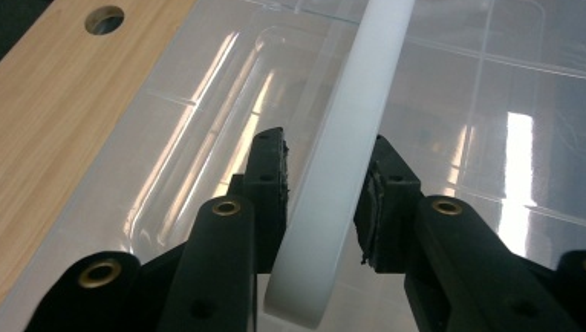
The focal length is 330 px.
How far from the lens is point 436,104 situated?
0.331m

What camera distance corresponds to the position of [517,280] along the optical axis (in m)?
0.056

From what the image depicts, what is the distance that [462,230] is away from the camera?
6.9cm

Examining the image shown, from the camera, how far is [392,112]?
1.084ft

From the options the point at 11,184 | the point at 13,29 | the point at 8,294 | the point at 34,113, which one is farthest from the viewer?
the point at 13,29

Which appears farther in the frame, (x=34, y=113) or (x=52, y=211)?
(x=34, y=113)

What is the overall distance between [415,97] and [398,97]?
0.017 m

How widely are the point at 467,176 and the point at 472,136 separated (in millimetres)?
42

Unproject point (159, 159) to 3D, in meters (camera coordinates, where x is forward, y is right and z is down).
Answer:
(0.323, -0.130, -0.006)

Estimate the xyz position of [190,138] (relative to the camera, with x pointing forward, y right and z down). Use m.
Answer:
(0.330, -0.102, -0.028)

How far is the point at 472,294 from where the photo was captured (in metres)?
0.053

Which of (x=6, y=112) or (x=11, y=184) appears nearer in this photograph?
(x=11, y=184)

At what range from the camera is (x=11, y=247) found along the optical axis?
0.297 m

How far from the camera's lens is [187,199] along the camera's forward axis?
306 mm

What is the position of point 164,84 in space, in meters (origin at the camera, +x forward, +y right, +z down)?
(0.359, -0.140, -0.088)

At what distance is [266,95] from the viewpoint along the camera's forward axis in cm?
34.4

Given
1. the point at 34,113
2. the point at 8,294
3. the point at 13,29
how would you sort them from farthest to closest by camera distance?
the point at 13,29
the point at 34,113
the point at 8,294

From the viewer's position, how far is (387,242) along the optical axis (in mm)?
87

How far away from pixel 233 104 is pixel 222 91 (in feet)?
0.072

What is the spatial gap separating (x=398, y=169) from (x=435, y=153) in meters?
0.247

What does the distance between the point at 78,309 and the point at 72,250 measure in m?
0.295

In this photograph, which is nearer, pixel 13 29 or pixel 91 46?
pixel 91 46

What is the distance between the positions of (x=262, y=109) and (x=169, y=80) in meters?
0.113
